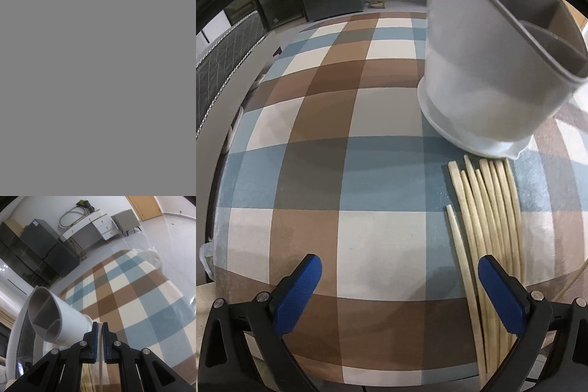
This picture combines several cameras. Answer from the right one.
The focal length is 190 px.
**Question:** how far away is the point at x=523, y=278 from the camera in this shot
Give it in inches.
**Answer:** 4.2 in

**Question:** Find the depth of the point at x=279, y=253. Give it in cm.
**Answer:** 12.1 cm

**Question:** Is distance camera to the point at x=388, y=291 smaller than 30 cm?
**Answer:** Yep

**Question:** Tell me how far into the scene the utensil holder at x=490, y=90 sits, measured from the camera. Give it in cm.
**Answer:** 7.5 cm

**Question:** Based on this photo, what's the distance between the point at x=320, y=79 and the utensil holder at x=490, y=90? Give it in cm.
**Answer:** 18.3 cm

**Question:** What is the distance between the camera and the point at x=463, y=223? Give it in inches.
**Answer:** 4.9 in

